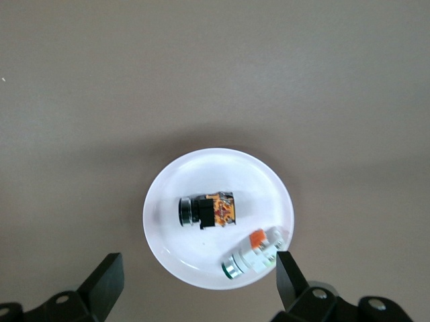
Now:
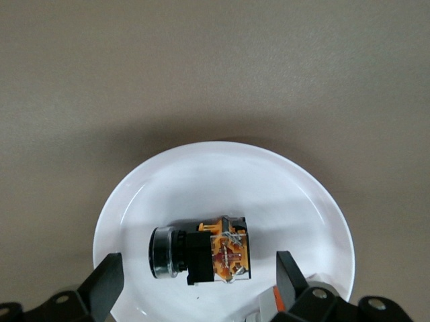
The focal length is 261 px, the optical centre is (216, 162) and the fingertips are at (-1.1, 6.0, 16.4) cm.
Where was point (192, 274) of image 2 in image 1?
[203, 222]
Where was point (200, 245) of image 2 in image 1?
[207, 206]
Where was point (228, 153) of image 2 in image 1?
[223, 155]
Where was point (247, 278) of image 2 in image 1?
[234, 224]
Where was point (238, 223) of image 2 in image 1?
[228, 194]
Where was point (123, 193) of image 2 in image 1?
[162, 178]
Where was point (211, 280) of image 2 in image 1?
[213, 225]
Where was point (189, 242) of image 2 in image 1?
[201, 204]
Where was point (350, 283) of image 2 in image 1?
[291, 228]
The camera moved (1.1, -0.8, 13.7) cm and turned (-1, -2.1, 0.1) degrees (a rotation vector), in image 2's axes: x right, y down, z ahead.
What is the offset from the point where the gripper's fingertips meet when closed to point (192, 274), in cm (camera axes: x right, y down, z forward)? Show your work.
Same point in image 1: (203, 222)
Lens distortion: small
Corrected for the turn = (203, 222) rotated by (1, 2.1, -0.1) degrees = (213, 217)
Parallax in y = 217 − 274 = -57 px
Pixels from centre = 217 − 162 = 55 px
Depth = (focal length × move down − pixels from centre × move ahead) / parallax = (261 × (-0.8) − 55 × 13.7) / (-57) = (-208.8 − 753.5) / (-57) = -962.3 / (-57) = 16.9 cm
Right of the camera ≈ -1.6 cm
Down from the camera ≈ 7.4 cm
From the fingertips = (right, down, depth) − fingertips = (-1.6, 7.4, 16.9) − (-1.1, 6.0, 16.4) = (-0.5, 1.4, 0.5) cm
Between the fingers? maybe
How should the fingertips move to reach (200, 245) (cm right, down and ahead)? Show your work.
Same point in image 1: (207, 206)
Lens distortion: small
Corrected for the turn = (207, 206) rotated by (1, 2.1, -0.1) degrees = (217, 201)
Parallax in y = 201 − 245 = -44 px
Pixels from centre = 201 − 162 = 39 px
Depth = (focal length × move down − pixels from centre × move ahead) / parallax = (261 × (-0.8) − 39 × 13.7) / (-44) = (-208.8 − 534.3) / (-44) = -743.1 / (-44) = 16.9 cm
Right of the camera = (x − centre x) × depth / focal length = (200 − 216) × 16.9 / 261 = -1.0 cm
Down from the camera = (y − centre y) × depth / focal length = (245 − 162) × 16.9 / 261 = 5.4 cm
From the fingertips = (right, down, depth) − fingertips = (-1.0, 5.4, 16.9) − (-1.1, 6.0, 16.4) = (0.1, -0.6, 0.5) cm
Between the fingers? maybe
